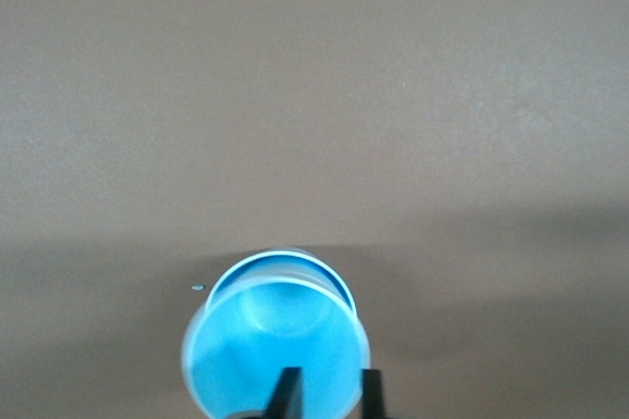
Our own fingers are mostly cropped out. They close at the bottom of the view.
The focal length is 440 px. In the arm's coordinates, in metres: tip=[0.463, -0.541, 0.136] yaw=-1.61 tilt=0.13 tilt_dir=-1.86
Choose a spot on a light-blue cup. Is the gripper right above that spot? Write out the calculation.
Light-blue cup: pixel (280, 312)
Spot straight below the gripper: (318, 316)
Gap right in the picture ≈ -0.025 m
Gap up in the picture ≈ 0.003 m
Picture right, in the arm's axes = (cos(yaw), sin(yaw)) = (cos(-1.61), sin(-1.61)) = (-0.039, -0.999)
Picture up, in the arm's axes = (-sin(yaw), cos(yaw)) = (0.999, -0.039)
Move = gap right × picture right + gap up × picture up = -0.025 × (-0.039, -0.999) + 0.003 × (0.999, -0.039) = (0.004, 0.025) m
Target = tip + move = (0.463, -0.541) + (0.004, 0.025) = (0.467, -0.516) m
Distance to move = √(0.004² + 0.025²) = 0.025 m
Lined up (within 0.02 m)? 0.025 ≥ 0.02, so no
